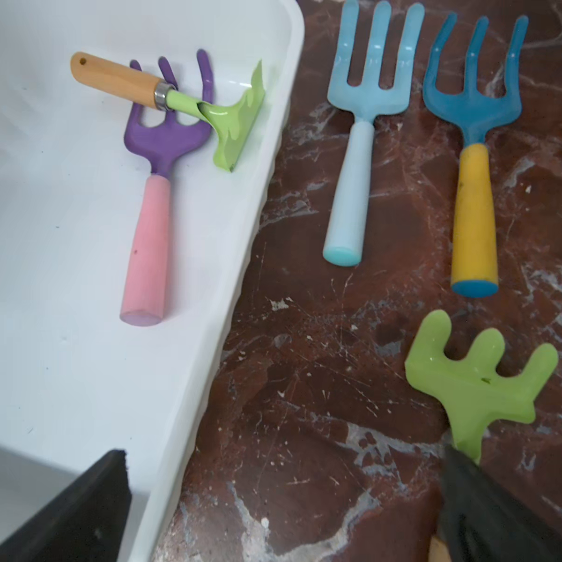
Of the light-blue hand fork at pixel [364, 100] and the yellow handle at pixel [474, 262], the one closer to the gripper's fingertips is the yellow handle.
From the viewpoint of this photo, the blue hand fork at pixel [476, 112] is 24.1 centimeters away.
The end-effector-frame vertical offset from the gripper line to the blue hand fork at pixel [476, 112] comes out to 8.9 centimeters up.
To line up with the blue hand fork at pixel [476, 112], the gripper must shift right.
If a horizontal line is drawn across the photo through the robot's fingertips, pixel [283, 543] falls below it.
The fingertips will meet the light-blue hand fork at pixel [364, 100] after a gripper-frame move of 6.4 centimeters right, 9.7 centimeters up and 22.4 centimeters forward.
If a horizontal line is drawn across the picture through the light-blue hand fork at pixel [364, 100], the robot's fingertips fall below it.
